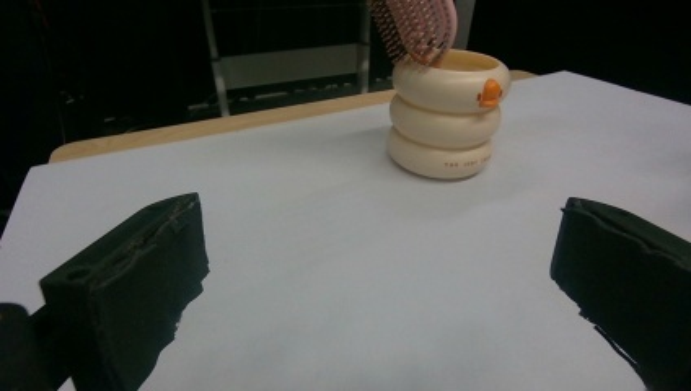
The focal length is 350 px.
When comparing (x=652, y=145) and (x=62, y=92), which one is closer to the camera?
(x=652, y=145)

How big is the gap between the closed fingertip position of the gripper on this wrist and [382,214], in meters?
0.175

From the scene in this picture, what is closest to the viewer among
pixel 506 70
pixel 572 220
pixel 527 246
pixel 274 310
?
pixel 572 220

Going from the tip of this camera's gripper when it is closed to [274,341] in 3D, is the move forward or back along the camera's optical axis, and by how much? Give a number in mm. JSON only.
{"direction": "forward", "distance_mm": 80}

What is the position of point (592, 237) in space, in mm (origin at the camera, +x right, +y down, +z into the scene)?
(54, 9, 76)

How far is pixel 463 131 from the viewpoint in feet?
0.972

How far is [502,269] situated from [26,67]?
57.13 inches

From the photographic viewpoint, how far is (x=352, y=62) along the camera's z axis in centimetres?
183.1

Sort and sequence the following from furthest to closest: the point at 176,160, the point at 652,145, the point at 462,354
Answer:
1. the point at 652,145
2. the point at 176,160
3. the point at 462,354

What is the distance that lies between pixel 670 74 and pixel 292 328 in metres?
1.104

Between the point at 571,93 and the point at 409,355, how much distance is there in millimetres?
536

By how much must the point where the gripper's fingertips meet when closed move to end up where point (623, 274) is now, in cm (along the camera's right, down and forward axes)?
(4.5, 0.9, -4.2)

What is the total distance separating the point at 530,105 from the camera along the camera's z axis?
497 mm

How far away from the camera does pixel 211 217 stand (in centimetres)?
28.0

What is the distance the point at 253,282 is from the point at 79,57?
173.6cm

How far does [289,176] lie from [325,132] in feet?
0.342

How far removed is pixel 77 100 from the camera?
4.830 ft

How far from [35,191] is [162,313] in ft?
1.097

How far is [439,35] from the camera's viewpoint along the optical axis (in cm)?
27.4

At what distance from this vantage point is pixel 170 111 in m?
1.623

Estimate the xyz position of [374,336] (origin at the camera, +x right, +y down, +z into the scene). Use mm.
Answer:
(17, 79, 196)

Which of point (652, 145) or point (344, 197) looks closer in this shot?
point (344, 197)

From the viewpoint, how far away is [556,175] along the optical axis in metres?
0.343

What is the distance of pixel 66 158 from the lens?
39.7cm

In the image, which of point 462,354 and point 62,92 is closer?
point 462,354

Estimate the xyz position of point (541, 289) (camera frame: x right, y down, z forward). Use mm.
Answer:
(127, 61, 225)

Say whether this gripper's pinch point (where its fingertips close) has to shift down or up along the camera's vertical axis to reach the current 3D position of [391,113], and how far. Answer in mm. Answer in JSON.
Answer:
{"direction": "up", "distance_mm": 83}
